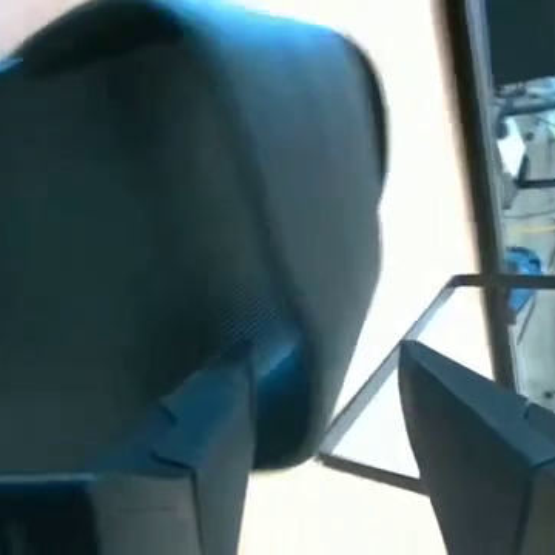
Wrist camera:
Say how the jaws should travel, in their own frame, to arrive at the slide located at 79,232.
Options: right 58 mm; down 26 mm; forward 12 mm | left 58 mm; down 26 mm; forward 12 mm | left 58 mm; up 26 mm; forward 12 mm | right 58 mm; up 26 mm; forward 12 mm
Answer:
left 58 mm; up 26 mm; forward 12 mm
